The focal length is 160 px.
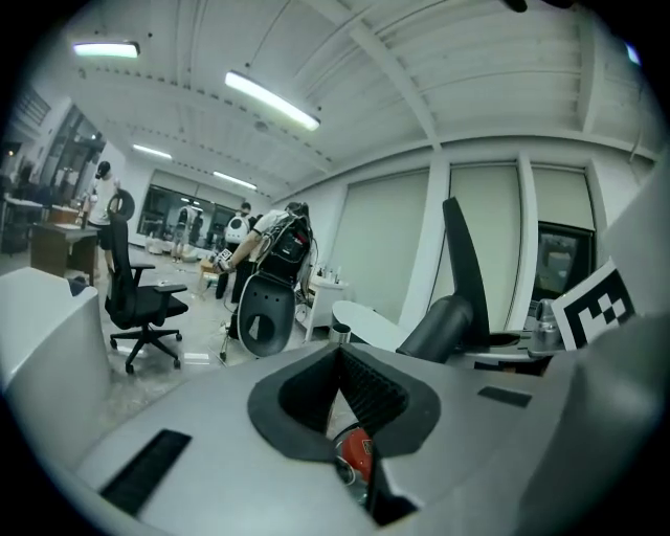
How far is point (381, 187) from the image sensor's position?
2.292m

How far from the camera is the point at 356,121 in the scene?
1658mm

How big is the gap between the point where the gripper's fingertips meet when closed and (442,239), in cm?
181.4

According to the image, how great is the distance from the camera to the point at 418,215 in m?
1.799

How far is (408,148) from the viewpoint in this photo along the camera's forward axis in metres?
1.678

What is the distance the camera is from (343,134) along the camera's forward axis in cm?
194.7

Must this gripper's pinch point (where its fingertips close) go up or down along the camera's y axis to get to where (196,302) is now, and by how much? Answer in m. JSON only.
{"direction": "down", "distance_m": 0.475}

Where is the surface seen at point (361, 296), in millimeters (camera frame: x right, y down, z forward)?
(337, 440, 2167)

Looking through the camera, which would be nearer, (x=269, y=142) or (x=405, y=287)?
(x=405, y=287)

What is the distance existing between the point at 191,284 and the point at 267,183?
306.5 cm

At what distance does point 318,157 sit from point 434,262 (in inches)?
102.28

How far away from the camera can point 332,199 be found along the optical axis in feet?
9.467

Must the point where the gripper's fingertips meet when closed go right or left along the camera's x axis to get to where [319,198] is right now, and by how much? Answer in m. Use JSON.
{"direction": "left", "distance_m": 0.385}

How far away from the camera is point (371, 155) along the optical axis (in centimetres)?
209.3

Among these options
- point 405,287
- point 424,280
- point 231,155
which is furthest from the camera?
point 231,155

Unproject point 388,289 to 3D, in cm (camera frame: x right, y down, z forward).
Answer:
(64.0, 30.2, 190.6)

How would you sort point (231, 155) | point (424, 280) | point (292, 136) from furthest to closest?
point (231, 155) > point (292, 136) > point (424, 280)

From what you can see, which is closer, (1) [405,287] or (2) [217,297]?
(1) [405,287]

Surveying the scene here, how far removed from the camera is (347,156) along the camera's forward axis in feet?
8.132

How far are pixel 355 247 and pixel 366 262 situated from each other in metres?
0.346

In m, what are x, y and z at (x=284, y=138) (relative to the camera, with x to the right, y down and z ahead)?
(-0.857, -2.041, 2.078)

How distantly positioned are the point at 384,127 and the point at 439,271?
6.367 feet

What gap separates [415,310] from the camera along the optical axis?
149.9 cm

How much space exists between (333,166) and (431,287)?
2697 millimetres

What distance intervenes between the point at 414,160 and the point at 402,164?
0.597ft

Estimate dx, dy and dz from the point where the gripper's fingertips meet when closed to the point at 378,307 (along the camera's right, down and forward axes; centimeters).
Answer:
(51.6, 48.5, 184.5)

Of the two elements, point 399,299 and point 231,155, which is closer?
point 399,299
